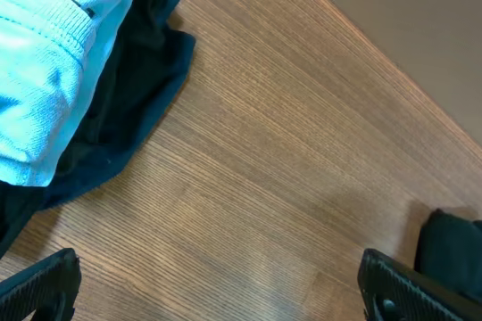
Does the light-blue garment at (8,89) lie closer than 5 centimetres to the tips of the claw? (Y/N)
N.

